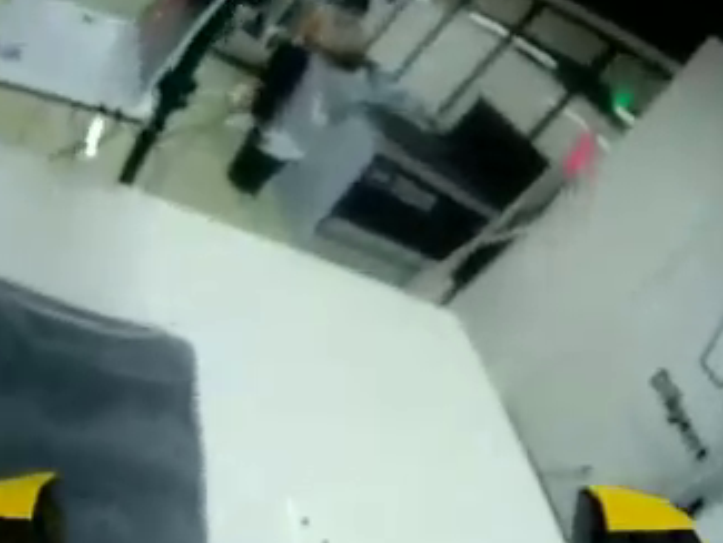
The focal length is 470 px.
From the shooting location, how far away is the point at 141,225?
1.949 feet

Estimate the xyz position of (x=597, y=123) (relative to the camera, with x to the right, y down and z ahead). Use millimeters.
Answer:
(1872, -1142, 3255)

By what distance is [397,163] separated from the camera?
2.278 meters

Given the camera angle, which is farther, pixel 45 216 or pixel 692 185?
pixel 692 185

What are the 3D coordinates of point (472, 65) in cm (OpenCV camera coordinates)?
(115.2, -204.0, 432.8)

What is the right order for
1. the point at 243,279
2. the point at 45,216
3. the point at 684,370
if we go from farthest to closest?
the point at 684,370 → the point at 243,279 → the point at 45,216

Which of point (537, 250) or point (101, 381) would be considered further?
point (537, 250)

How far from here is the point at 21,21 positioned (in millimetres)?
493

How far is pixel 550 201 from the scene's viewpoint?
2.536 metres

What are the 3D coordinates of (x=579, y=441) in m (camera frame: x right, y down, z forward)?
(1.214, 0.915, 2.279)

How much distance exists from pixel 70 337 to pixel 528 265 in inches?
104.34

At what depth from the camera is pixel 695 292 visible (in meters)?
2.029

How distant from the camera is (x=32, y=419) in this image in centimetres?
30.9

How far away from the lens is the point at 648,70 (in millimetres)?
2963

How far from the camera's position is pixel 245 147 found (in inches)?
94.65

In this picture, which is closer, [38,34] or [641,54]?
[38,34]

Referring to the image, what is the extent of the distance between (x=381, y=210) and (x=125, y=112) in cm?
199.6

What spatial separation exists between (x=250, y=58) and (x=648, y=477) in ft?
14.080

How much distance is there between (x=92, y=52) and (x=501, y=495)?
980 millimetres

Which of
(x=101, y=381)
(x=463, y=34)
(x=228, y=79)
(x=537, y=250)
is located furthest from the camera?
(x=463, y=34)

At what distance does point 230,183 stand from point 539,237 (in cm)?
179.8

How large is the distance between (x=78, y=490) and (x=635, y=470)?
2523 millimetres

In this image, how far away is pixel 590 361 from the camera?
7.738 feet
